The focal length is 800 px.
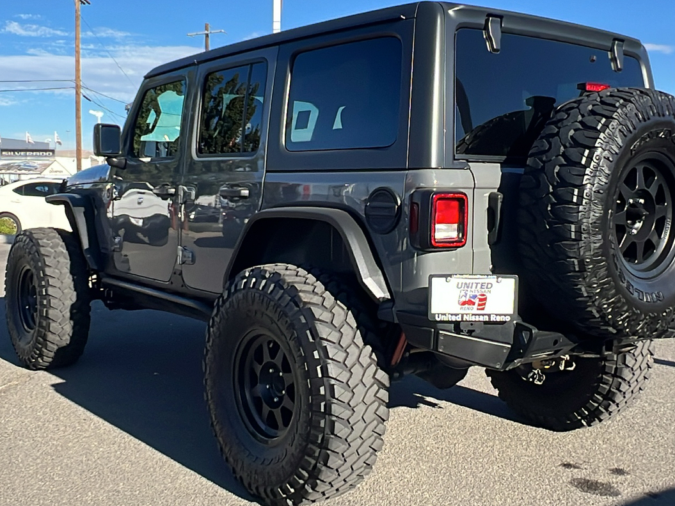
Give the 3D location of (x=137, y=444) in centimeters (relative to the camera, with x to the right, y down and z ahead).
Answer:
(-103, 99, 409)

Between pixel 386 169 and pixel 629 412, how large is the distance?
247 cm

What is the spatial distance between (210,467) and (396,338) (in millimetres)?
1121

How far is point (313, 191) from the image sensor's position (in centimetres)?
347

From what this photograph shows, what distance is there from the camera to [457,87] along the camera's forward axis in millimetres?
3193

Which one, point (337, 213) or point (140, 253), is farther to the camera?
point (140, 253)

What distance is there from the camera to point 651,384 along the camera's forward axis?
5.30 m

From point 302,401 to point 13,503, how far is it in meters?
1.31

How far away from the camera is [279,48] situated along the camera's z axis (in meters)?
3.90

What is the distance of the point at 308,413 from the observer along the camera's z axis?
3.16 metres

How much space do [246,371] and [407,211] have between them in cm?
113

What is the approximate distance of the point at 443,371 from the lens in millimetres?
4010

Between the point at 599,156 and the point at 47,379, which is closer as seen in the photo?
the point at 599,156

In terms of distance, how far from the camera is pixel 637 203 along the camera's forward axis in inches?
128

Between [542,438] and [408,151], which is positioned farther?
[542,438]

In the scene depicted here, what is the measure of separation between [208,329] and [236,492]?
75cm

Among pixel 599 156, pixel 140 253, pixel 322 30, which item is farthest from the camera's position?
pixel 140 253

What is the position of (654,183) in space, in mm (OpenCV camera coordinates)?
(1300, -284, 3288)

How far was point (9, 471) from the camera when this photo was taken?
3696 mm

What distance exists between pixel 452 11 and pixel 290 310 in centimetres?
136

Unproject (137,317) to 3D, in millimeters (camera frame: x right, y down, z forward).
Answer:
(-1952, 632, 7774)

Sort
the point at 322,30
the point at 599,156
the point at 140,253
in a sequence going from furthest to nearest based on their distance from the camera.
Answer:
the point at 140,253, the point at 322,30, the point at 599,156

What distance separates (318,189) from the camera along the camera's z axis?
344 cm
